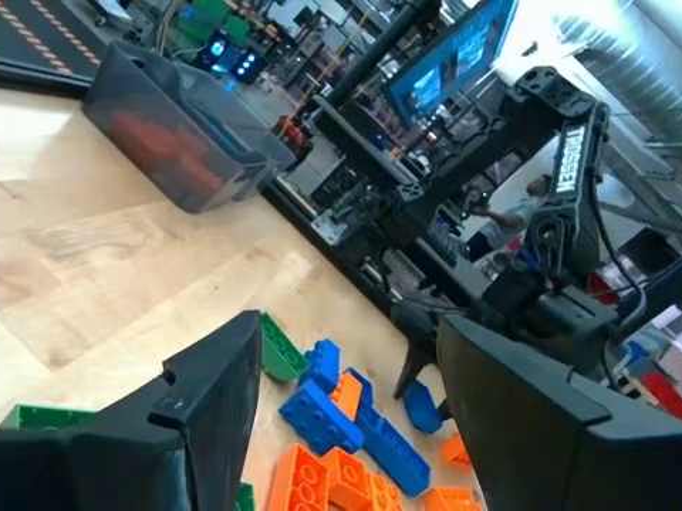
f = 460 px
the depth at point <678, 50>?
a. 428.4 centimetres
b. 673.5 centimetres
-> a. 428.4 centimetres
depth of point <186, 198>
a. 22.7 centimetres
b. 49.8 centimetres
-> b. 49.8 centimetres
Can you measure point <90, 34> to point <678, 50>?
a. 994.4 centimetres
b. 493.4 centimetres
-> b. 493.4 centimetres
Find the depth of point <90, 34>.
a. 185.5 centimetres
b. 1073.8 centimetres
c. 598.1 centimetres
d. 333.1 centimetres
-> d. 333.1 centimetres
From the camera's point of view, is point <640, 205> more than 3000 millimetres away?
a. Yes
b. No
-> a. Yes
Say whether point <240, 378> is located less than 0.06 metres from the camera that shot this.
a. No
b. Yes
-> a. No
